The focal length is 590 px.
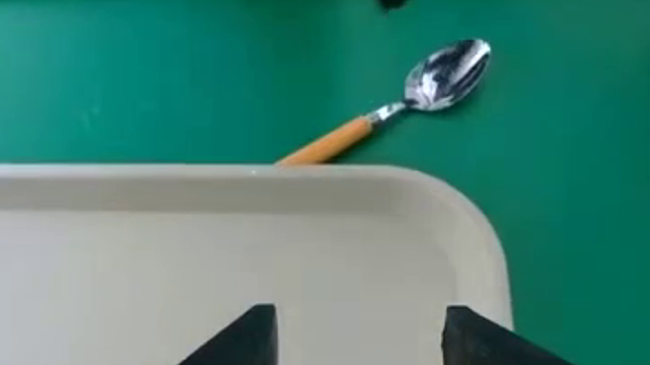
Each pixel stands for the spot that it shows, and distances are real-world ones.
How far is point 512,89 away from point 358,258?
0.164 metres

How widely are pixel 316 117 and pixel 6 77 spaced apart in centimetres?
24.2

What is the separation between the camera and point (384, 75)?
41.7 centimetres

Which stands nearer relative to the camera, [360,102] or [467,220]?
[467,220]

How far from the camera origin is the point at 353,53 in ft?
1.417

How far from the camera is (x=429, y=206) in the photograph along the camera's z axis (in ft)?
1.109

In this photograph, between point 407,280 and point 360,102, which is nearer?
point 407,280

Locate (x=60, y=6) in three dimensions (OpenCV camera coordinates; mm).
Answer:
(-217, -144, 485)

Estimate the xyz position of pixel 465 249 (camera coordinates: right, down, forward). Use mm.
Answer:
(78, 38, 328)

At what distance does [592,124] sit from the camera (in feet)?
1.251

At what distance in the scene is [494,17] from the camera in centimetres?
44.4

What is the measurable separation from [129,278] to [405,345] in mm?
162

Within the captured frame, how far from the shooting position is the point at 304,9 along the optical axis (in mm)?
463

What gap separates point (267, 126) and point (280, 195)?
0.222 ft

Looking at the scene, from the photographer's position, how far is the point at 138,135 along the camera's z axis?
0.400 metres

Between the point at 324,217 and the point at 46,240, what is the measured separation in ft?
0.565

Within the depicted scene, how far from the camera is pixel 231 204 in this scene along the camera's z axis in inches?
13.94

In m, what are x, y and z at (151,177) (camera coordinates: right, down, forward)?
(-0.104, -0.003, 0.351)

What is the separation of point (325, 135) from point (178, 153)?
98 mm

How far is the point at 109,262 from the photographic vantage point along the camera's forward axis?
1.127 feet
